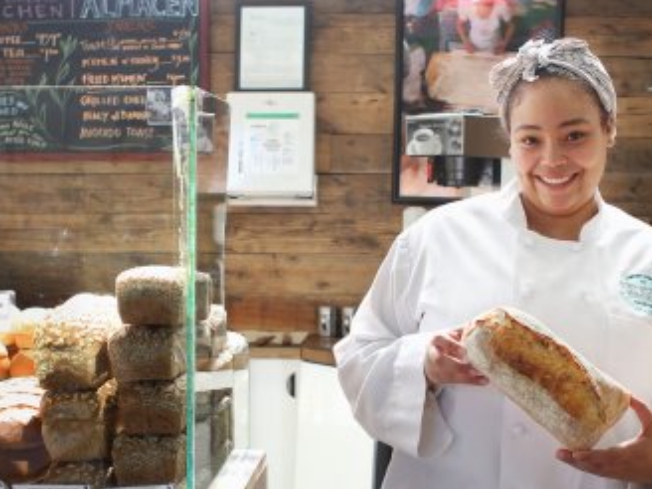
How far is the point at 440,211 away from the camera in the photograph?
170 cm

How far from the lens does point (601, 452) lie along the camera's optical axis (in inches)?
53.3

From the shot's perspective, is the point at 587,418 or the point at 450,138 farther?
the point at 450,138

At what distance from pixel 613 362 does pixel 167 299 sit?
0.61 meters

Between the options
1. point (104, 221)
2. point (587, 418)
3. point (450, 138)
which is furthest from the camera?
point (450, 138)

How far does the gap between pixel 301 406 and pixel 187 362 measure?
1859 mm

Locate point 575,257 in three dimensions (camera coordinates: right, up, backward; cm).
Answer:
(36, -2, -155)

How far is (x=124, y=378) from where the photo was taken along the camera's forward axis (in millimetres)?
1442

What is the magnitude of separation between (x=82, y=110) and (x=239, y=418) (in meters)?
0.58

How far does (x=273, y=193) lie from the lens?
354cm

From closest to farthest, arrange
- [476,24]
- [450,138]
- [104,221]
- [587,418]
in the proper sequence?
[587,418] → [104,221] → [450,138] → [476,24]

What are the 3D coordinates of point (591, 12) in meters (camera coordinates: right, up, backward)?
(0.86, 0.75, -3.46)

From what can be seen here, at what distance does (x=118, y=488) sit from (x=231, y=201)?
2.16 meters

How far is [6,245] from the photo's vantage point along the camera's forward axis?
1.59 metres

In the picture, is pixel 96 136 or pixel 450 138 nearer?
pixel 96 136

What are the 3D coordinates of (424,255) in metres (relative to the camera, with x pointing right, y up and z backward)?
(0.15, -0.02, -1.63)

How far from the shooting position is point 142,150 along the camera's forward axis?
154 centimetres

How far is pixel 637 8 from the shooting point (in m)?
3.45

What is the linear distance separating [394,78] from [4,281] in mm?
2152

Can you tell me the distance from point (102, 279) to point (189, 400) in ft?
0.75

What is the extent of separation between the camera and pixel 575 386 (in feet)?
4.32

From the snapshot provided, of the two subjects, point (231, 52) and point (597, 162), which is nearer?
point (597, 162)

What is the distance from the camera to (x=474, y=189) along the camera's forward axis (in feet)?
10.8
